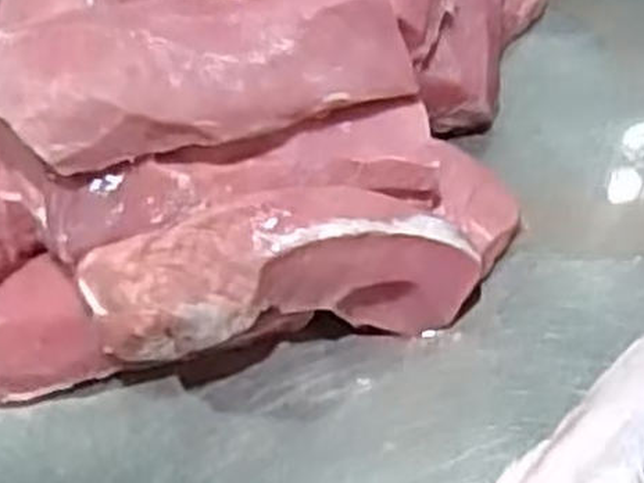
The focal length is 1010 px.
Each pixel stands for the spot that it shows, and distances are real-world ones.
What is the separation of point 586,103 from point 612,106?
2.4cm

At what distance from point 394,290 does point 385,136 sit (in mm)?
116

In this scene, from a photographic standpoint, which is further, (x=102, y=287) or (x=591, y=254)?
(x=591, y=254)

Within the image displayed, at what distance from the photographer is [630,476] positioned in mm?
637

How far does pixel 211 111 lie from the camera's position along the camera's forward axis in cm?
72.6

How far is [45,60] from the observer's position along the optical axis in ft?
2.406

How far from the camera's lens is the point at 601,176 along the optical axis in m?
0.828

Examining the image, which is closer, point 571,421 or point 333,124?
point 571,421

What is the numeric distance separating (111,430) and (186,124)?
236 mm

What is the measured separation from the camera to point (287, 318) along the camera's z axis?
0.764 metres

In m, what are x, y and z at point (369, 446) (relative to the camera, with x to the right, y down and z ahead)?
(0.034, 0.146, 0.712)

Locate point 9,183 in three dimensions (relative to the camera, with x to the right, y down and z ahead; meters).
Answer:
(-0.238, -0.043, 0.811)

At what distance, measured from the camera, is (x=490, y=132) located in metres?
0.876

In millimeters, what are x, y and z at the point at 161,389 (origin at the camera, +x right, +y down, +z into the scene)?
(-120, 112, 779)

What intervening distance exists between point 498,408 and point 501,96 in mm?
309

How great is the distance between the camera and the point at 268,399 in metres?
0.759

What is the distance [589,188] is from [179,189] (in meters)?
0.334

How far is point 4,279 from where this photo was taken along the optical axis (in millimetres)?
772

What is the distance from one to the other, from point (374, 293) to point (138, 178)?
18.8cm

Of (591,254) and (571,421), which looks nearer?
(571,421)

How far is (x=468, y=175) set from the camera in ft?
2.646
